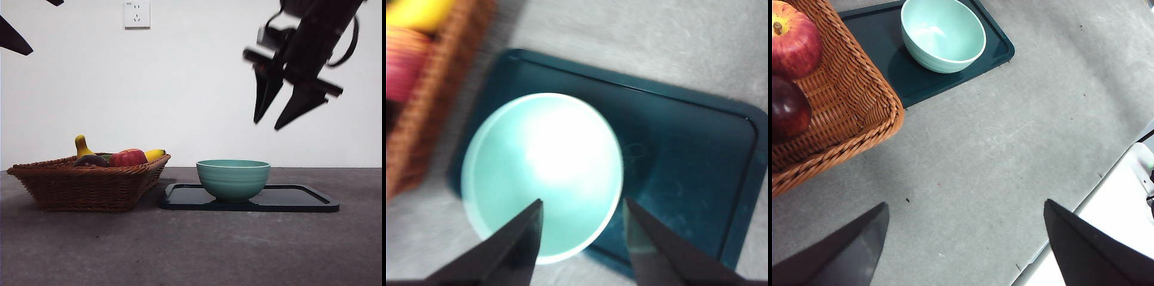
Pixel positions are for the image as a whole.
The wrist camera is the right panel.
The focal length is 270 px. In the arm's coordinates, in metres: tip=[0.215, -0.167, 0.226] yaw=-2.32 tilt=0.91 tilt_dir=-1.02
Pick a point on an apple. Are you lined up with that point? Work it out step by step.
Apple: at (795, 40)
Spot straight below the gripper: (907, 259)
Gap right in the image ≈ -0.139 m
Gap up in the image ≈ 0.183 m
Image right, in the arm's axes = (cos(yaw), sin(yaw)) = (cos(-2.32), sin(-2.32)) = (-0.681, -0.732)
Image up, in the arm's axes = (-sin(yaw), cos(yaw)) = (0.732, -0.681)
Move = gap right × image right + gap up × image up = -0.139 × (-0.681, -0.732) + 0.183 × (0.732, -0.681) = (0.229, -0.023) m
New position = tip + move = (0.215, -0.167) + (0.229, -0.023) = (0.444, -0.190) m
Distance to move = √(0.229² + (-0.023)²) = 0.230 m
Lined up (within 0.02 m)? 0.230 ≥ 0.02, so no
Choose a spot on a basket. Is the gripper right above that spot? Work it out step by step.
Basket: at (855, 113)
Spot straight below the gripper: (907, 259)
Gap right in the image ≈ -0.081 m
Gap up in the image ≈ 0.155 m
Image right, in the arm's axes = (cos(yaw), sin(yaw)) = (cos(-2.32), sin(-2.32)) = (-0.681, -0.732)
Image up, in the arm's axes = (-sin(yaw), cos(yaw)) = (0.732, -0.681)
Move = gap right × image right + gap up × image up = -0.081 × (-0.681, -0.732) + 0.155 × (0.732, -0.681) = (0.169, -0.046) m
New position = tip + move = (0.215, -0.167) + (0.169, -0.046) = (0.384, -0.213) m
Distance to move = √(0.169² + (-0.046)²) = 0.175 m
Lined up (within 0.02 m)? 0.175 ≥ 0.02, so no
